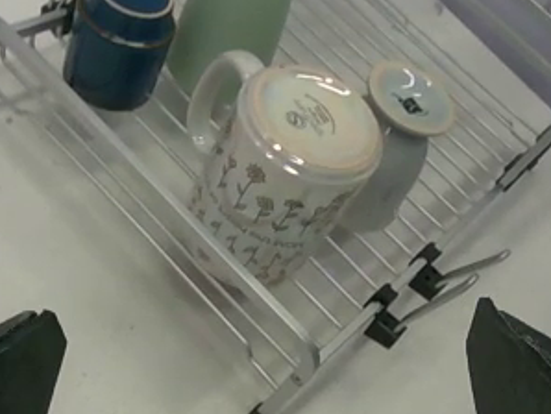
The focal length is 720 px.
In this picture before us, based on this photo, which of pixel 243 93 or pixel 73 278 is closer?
pixel 243 93

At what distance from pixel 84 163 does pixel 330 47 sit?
0.982 feet

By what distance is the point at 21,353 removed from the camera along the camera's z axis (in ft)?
0.432

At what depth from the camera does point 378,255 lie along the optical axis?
1.899ft

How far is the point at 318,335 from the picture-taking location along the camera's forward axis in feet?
1.683

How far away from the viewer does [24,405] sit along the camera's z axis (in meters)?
0.132

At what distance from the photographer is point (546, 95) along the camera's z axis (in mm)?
850

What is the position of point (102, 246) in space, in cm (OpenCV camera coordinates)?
(-11.8, 2.8, 49.5)

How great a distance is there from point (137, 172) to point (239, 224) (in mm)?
67

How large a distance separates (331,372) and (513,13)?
54.4cm

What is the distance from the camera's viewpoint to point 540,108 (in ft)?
2.619

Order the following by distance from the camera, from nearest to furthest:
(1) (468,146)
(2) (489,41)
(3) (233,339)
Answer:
(3) (233,339), (1) (468,146), (2) (489,41)

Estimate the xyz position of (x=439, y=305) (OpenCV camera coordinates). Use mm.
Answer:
(132, 80, 575)

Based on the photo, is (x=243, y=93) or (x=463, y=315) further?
(x=463, y=315)

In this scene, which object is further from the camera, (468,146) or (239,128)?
(468,146)

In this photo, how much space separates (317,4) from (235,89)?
0.326 metres

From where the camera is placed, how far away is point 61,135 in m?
0.538

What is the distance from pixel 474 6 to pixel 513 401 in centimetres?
71.3

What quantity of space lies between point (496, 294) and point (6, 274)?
1.273ft

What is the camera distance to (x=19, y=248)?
47.2cm

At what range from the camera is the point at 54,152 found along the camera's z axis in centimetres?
52.7

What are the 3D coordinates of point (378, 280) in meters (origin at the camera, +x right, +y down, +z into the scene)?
(0.081, 0.058, 0.565)

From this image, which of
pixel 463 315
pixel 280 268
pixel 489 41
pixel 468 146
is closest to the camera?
pixel 280 268
